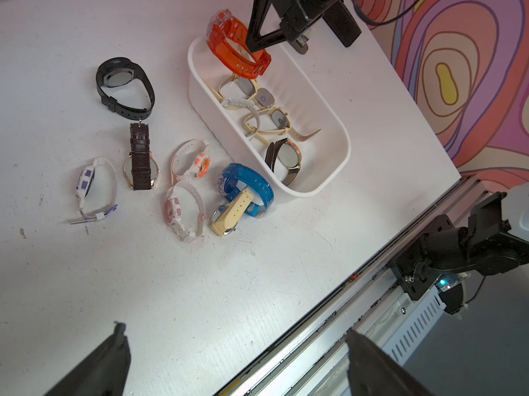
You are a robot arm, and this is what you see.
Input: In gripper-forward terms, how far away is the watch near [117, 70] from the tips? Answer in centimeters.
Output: 26.8 cm
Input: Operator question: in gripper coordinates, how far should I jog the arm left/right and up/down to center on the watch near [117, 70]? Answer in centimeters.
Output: left: 14.1 cm, up: 9.9 cm
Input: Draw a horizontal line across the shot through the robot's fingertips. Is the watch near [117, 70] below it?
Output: no
